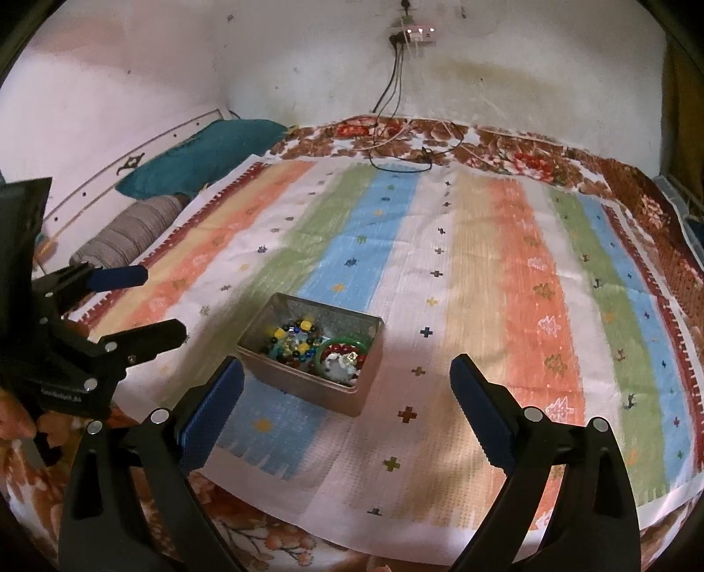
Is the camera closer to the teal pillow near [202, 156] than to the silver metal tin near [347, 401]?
nope

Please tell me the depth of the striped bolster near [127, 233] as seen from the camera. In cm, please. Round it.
55

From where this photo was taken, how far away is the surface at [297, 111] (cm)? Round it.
101

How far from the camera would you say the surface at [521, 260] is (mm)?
405

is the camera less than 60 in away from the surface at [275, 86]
yep

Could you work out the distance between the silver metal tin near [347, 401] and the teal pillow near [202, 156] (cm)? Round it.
92

